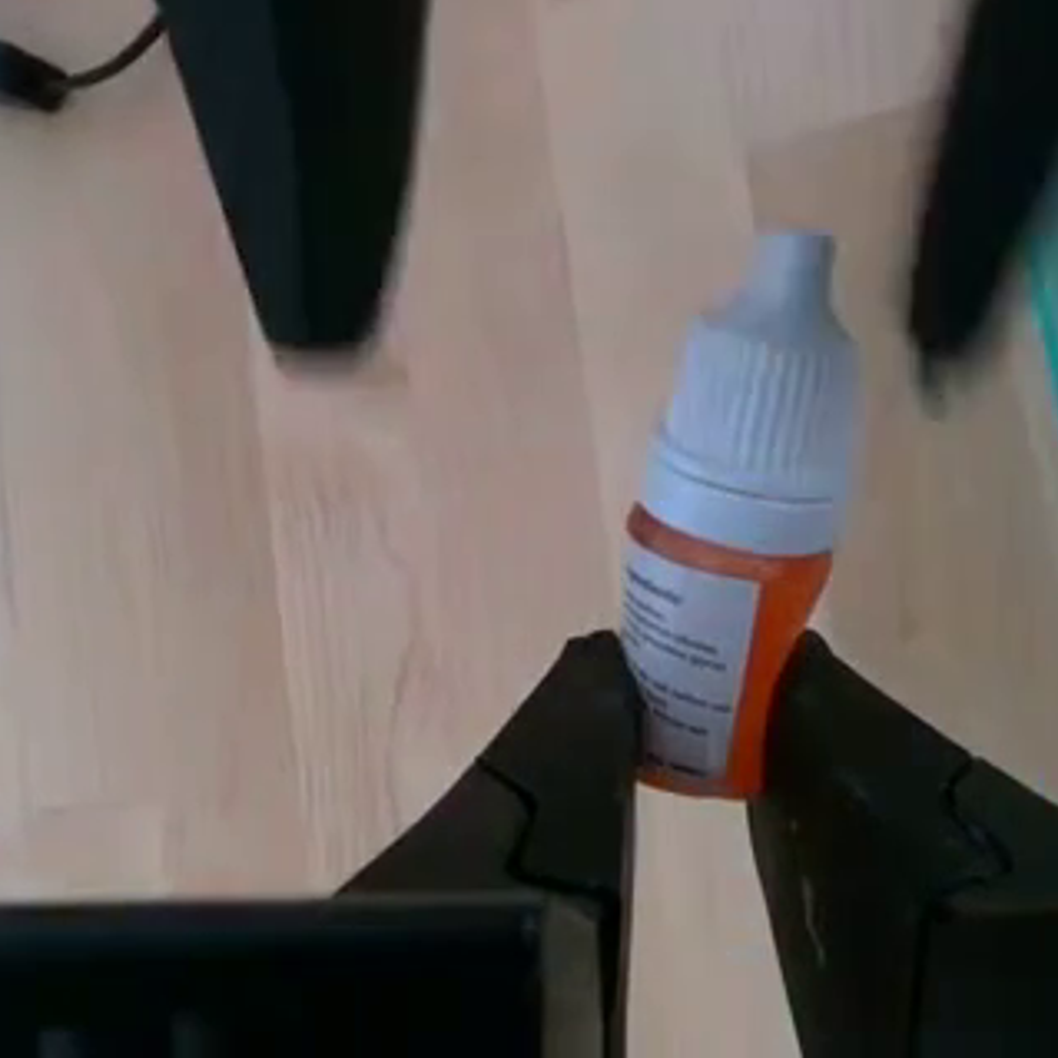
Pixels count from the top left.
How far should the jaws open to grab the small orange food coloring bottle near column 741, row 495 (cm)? About 1.7 cm
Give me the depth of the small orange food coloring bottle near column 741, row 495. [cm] About 8.8 cm
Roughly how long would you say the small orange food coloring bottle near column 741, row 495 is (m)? About 0.050 m
